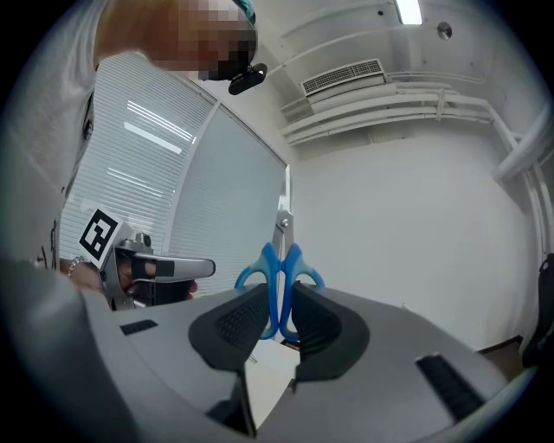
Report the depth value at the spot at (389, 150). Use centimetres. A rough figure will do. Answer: 115 cm.
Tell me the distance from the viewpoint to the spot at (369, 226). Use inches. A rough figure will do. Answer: 46 in.
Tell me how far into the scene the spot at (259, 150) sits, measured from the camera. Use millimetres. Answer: 1190 mm.
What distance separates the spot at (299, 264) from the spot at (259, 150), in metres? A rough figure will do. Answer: 1.32 m.
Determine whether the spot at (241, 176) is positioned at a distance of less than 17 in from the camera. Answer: No.
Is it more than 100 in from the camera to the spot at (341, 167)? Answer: No.
